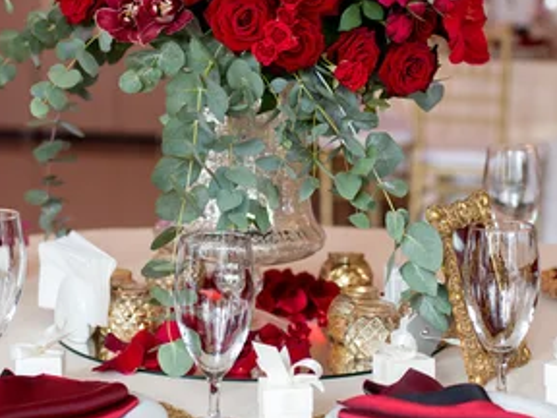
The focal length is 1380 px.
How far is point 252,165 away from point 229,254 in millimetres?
373

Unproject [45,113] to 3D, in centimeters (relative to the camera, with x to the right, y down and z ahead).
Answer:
(-27, -11, 161)

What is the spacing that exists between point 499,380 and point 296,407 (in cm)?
22

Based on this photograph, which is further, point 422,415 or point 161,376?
point 161,376

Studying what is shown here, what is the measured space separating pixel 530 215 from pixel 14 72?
83cm

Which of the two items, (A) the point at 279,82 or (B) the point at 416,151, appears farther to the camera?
(B) the point at 416,151

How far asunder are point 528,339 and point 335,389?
0.34m

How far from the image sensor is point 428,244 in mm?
1419

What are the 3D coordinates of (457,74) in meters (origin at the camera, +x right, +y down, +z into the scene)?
(0.67, -0.50, 5.14)

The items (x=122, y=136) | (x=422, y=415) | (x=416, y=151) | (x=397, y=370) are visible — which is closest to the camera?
(x=422, y=415)

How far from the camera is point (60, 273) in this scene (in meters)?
1.64

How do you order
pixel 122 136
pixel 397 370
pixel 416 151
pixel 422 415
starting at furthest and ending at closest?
pixel 122 136 > pixel 416 151 > pixel 397 370 > pixel 422 415

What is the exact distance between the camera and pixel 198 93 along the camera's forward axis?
1.42 meters

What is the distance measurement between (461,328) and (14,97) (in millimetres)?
9087

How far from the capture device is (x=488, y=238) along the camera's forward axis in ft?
4.22

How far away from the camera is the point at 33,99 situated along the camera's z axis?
1615 mm

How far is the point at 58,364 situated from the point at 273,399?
0.26m

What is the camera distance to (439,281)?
5.01 feet

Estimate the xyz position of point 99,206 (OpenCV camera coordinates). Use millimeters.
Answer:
(-910, -15, 7026)

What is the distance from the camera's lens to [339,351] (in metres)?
1.54

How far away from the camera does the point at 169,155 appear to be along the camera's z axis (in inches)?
57.4

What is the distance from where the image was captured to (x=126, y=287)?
1626 millimetres
